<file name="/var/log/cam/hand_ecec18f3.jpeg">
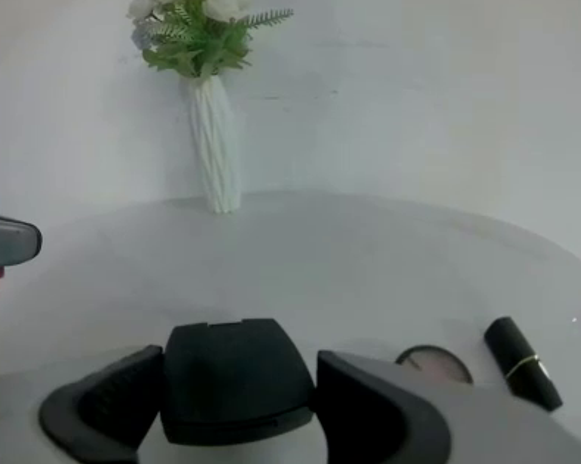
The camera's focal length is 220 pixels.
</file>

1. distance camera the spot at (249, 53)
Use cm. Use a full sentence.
The range from the camera to the spot at (249, 53) is 32.8 centimetres.
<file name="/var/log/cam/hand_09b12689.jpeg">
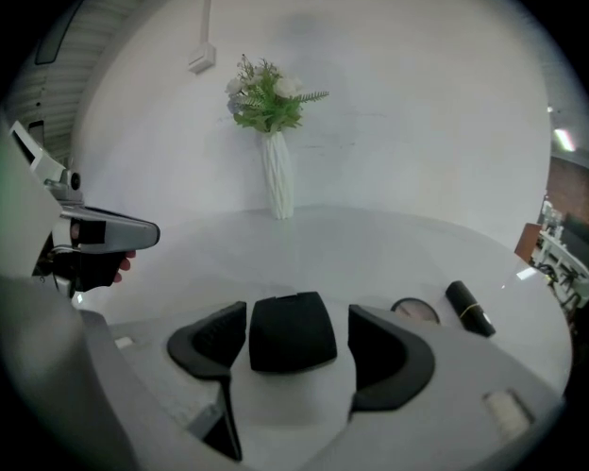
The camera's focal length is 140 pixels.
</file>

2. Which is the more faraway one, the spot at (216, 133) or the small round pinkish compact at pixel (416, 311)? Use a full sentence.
Checking the spot at (216, 133) against the small round pinkish compact at pixel (416, 311), the farther from the camera turns out to be the spot at (216, 133).
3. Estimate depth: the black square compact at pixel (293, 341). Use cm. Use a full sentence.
The black square compact at pixel (293, 341) lies at roughly 9.2 centimetres from the camera.
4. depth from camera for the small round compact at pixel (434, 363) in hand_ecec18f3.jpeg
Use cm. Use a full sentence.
The small round compact at pixel (434, 363) in hand_ecec18f3.jpeg appears at a camera distance of 11.0 centimetres.
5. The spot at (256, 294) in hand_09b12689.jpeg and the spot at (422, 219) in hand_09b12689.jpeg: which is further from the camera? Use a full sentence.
When the spot at (256, 294) in hand_09b12689.jpeg and the spot at (422, 219) in hand_09b12689.jpeg are compared by camera distance, the farther is the spot at (422, 219) in hand_09b12689.jpeg.
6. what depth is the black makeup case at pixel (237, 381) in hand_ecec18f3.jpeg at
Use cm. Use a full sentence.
The distance between the lens and the black makeup case at pixel (237, 381) in hand_ecec18f3.jpeg is 9.2 centimetres.
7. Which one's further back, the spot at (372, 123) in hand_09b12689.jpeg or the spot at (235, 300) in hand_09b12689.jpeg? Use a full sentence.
For the spot at (372, 123) in hand_09b12689.jpeg versus the spot at (235, 300) in hand_09b12689.jpeg, the deeper object is the spot at (372, 123) in hand_09b12689.jpeg.
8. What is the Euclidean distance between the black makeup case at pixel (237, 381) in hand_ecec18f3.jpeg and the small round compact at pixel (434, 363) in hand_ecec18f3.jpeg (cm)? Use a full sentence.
The black makeup case at pixel (237, 381) in hand_ecec18f3.jpeg and the small round compact at pixel (434, 363) in hand_ecec18f3.jpeg are 11.0 centimetres apart.
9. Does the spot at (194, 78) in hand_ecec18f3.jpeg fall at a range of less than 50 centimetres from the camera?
Yep.
